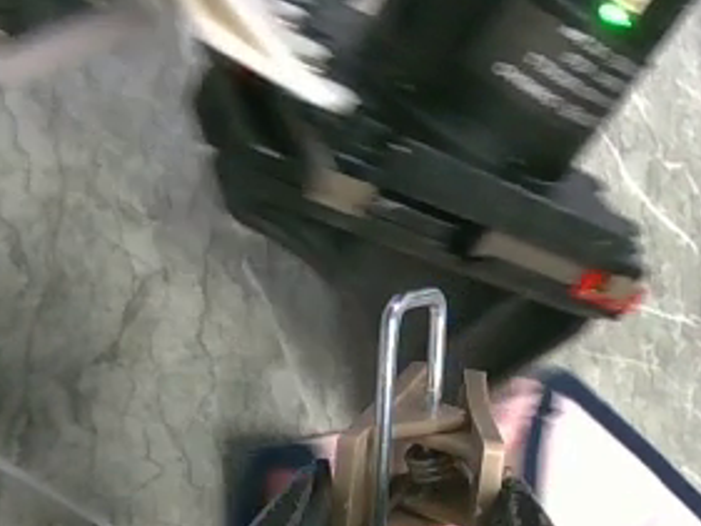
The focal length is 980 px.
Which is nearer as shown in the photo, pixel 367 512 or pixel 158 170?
pixel 367 512

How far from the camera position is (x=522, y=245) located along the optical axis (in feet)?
0.687

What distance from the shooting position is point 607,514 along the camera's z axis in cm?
31.9

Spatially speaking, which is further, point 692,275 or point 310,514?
point 692,275

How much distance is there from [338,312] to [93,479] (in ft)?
0.288

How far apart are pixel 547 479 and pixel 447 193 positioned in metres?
0.150

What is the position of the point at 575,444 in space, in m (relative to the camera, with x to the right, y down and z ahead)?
(0.076, 0.062, 0.322)

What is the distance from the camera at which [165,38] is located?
0.301 m

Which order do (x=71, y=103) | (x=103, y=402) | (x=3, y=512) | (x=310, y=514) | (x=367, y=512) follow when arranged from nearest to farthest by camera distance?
(x=310, y=514), (x=367, y=512), (x=3, y=512), (x=103, y=402), (x=71, y=103)

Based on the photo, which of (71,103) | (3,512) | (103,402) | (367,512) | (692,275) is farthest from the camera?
(692,275)

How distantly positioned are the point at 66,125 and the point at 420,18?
0.116m

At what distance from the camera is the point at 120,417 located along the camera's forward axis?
0.256m

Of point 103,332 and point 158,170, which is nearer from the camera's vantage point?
point 103,332

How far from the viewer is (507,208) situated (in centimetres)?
20.2

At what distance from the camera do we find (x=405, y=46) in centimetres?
20.7

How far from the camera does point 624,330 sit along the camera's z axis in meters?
0.355

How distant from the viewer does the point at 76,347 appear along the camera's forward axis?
257 millimetres

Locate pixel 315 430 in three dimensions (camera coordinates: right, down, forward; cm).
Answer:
(-1.0, 4.8, 28.1)

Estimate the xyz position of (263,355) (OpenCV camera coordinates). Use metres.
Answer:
(-0.024, 0.027, 0.281)

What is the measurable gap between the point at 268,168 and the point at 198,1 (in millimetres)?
32

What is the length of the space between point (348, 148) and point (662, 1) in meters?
0.069

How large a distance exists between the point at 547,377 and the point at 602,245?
12.2 centimetres

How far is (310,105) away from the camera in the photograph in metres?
0.192
